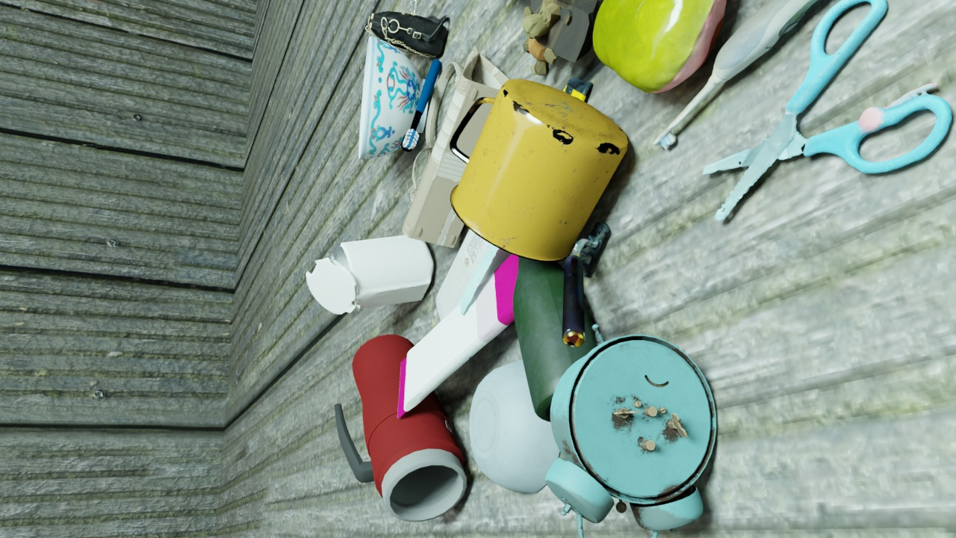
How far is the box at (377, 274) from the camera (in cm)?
76.2
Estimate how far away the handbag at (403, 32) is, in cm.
84.5
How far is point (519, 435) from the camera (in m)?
0.530
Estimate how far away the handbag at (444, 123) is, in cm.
73.0
